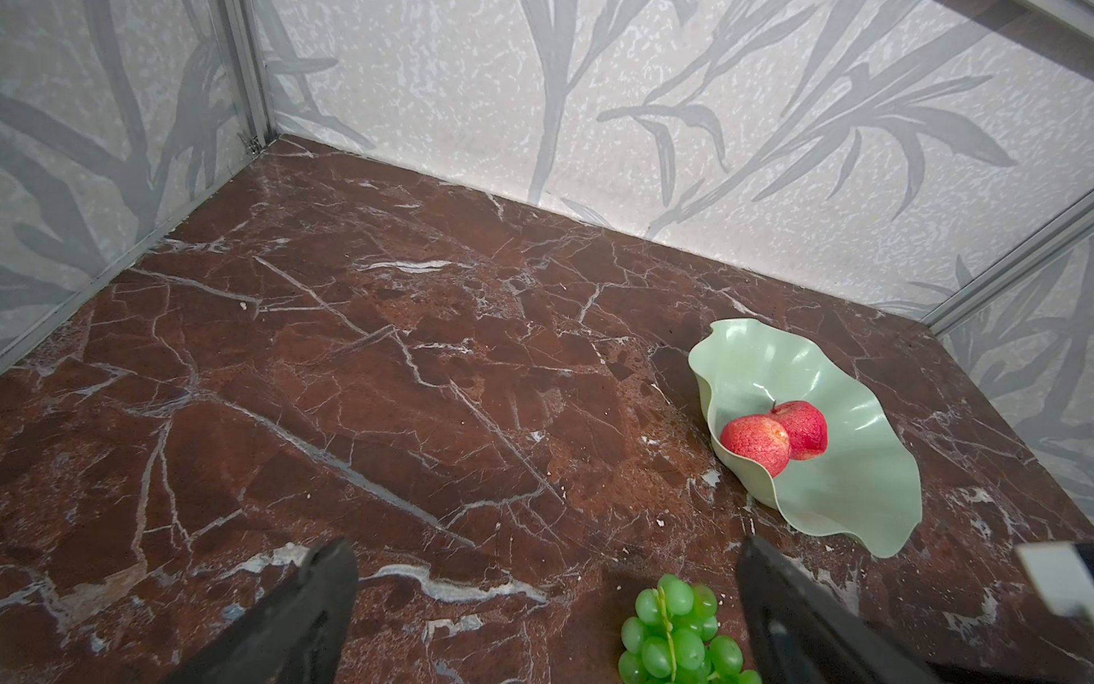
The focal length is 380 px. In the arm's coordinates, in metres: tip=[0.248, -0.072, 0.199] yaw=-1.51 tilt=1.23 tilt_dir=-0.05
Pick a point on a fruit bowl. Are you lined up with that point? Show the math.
Fruit bowl: at (849, 492)
Going straight down, the gripper lands at: (448, 658)
Gap right in the picture ≈ 0.362 m
Gap up in the picture ≈ 0.120 m
Picture right, in the arm's axes = (cos(yaw), sin(yaw)) = (cos(-1.51), sin(-1.51)) = (0.061, -0.998)
Picture up, in the arm's axes = (-sin(yaw), cos(yaw)) = (0.998, 0.061)
Move = gap right × picture right + gap up × picture up = 0.362 × (0.061, -0.998) + 0.120 × (0.998, 0.061) = (0.142, -0.354) m
Goal = tip + move = (0.248, -0.072) + (0.142, -0.354) = (0.390, -0.426) m
Length of the move = √(0.142² + (-0.354)²) = 0.381 m
Lined up (within 0.02 m)? 0.381 ≥ 0.02, so no
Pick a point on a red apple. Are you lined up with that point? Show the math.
Red apple: at (754, 435)
Going straight down, the gripper lands at: (448, 658)
Gap right in the picture ≈ 0.244 m
Gap up in the picture ≈ 0.147 m
Picture right, in the arm's axes = (cos(yaw), sin(yaw)) = (cos(-1.51), sin(-1.51)) = (0.061, -0.998)
Picture up, in the arm's axes = (-sin(yaw), cos(yaw)) = (0.998, 0.061)
Move = gap right × picture right + gap up × picture up = 0.244 × (0.061, -0.998) + 0.147 × (0.998, 0.061) = (0.162, -0.235) m
Goal = tip + move = (0.248, -0.072) + (0.162, -0.235) = (0.410, -0.307) m
Length of the move = √(0.162² + (-0.235)²) = 0.285 m
Lined up (within 0.02 m)? 0.285 ≥ 0.02, so no
